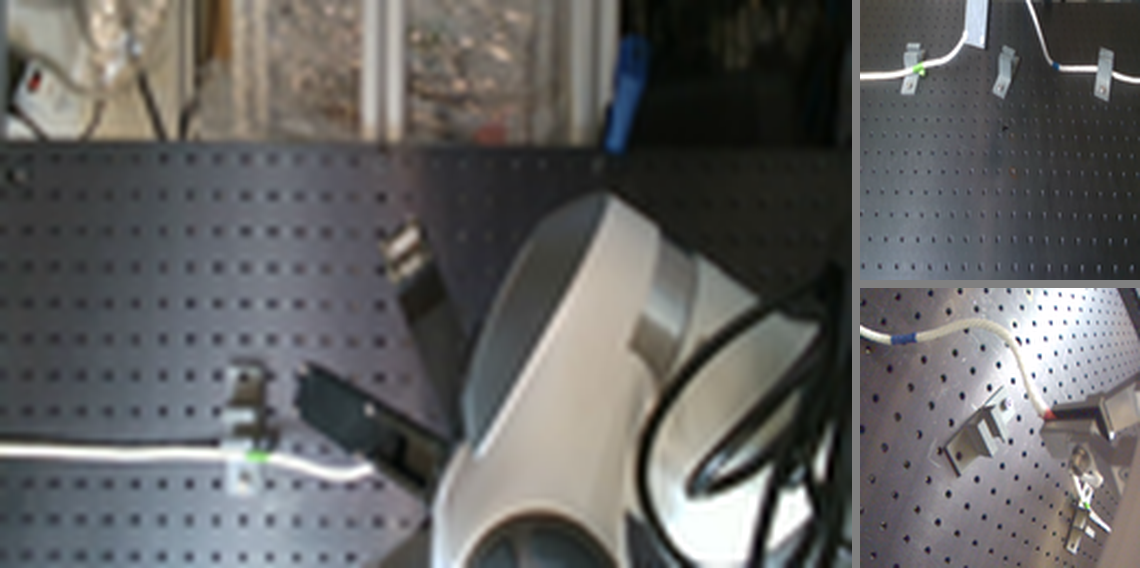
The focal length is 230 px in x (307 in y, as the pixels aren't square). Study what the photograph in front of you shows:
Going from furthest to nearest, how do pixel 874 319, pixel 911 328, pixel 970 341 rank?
pixel 970 341 > pixel 911 328 > pixel 874 319

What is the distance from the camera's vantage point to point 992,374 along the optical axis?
0.256 meters

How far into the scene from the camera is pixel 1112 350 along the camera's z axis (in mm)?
422

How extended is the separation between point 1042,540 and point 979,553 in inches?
4.03

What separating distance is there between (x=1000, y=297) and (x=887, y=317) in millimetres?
136

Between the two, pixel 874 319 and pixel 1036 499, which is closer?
pixel 874 319

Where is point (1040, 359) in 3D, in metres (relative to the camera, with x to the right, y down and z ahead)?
(0.052, -0.072, 0.303)

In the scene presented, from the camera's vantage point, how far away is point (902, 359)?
0.199 meters

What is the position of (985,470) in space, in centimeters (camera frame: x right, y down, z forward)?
(-1.8, 3.4, 25.3)

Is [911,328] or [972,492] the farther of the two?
[972,492]

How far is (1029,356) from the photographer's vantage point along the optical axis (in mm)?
288

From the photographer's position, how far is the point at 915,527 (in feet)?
0.678

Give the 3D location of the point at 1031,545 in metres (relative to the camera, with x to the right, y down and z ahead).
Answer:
(0.040, 0.117, 0.295)

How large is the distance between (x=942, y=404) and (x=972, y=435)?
0.127 ft

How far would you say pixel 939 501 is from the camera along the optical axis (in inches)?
8.74

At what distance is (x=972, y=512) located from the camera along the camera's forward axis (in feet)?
0.799

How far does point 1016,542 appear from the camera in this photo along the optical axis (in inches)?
11.00

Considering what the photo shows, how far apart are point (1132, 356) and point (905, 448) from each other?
0.513 metres

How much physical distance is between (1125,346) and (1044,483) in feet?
1.109

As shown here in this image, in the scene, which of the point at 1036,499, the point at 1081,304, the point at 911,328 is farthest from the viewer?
the point at 1081,304

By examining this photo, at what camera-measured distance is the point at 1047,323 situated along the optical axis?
30.8 cm

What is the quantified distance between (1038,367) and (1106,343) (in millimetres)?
200

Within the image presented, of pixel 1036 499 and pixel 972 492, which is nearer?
pixel 972 492
